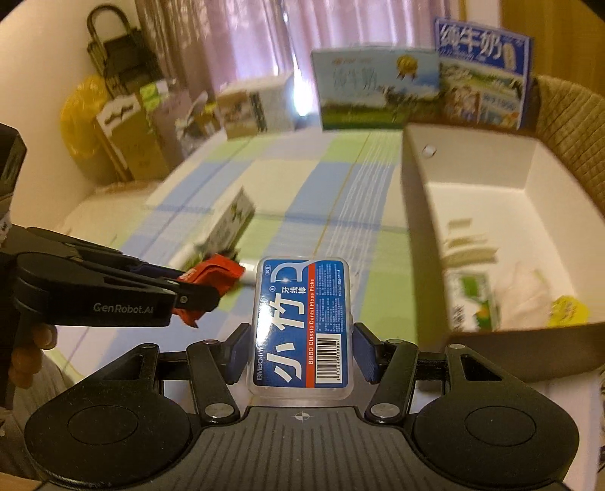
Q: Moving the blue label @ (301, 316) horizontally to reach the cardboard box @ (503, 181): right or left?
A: right
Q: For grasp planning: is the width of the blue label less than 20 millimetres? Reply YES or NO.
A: NO
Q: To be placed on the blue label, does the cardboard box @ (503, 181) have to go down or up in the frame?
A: down
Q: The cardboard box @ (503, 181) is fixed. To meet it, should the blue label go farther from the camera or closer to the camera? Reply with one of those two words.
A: farther
